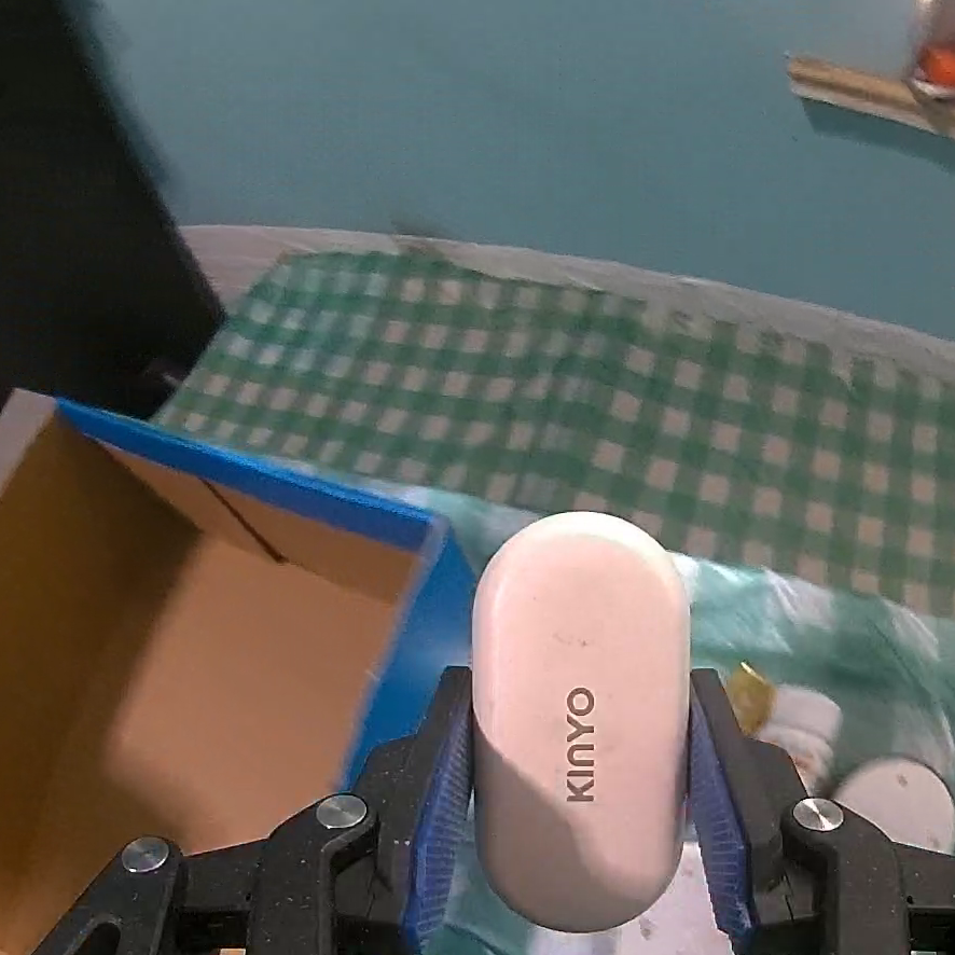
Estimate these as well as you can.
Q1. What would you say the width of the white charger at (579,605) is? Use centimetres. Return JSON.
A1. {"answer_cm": 3.3}

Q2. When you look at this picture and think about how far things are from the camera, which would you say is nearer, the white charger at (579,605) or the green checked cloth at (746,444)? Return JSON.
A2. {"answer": "white charger"}

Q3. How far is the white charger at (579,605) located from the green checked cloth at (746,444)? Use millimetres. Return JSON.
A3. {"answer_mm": 659}

